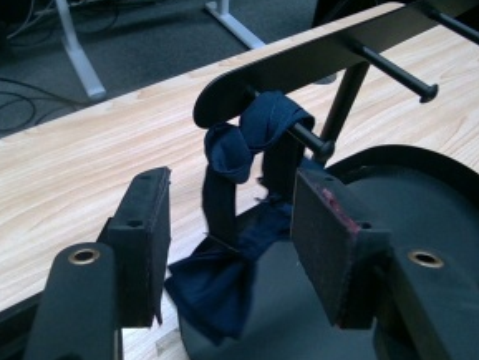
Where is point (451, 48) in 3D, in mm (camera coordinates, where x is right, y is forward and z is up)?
(292, 534, 183)

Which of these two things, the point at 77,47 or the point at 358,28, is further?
the point at 77,47

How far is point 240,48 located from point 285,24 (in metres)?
0.335

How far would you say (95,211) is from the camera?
317mm

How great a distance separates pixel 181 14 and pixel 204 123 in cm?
182.1

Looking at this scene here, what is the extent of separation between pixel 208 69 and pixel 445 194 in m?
0.300

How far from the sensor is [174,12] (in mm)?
1752

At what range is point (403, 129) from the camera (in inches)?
16.57

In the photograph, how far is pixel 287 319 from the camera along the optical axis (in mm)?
275

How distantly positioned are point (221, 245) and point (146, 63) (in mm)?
1450

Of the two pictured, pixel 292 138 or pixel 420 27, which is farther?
pixel 420 27

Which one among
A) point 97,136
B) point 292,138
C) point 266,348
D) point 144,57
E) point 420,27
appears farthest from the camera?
point 144,57

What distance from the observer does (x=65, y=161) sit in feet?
1.140

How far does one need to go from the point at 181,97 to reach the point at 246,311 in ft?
0.967

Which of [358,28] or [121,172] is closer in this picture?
[358,28]

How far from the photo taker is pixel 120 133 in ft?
1.244

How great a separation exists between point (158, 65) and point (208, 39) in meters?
0.297

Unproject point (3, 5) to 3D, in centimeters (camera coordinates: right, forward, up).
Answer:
(-103.7, 146.2, 77.0)

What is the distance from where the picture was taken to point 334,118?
0.241 meters

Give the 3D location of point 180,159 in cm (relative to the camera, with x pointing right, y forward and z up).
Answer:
(-6.2, 36.4, 2.0)

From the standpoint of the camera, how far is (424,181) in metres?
0.372

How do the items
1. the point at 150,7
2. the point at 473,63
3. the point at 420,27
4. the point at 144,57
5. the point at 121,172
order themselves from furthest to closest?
the point at 150,7 > the point at 144,57 > the point at 473,63 > the point at 121,172 > the point at 420,27

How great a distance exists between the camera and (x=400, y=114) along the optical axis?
0.435 metres
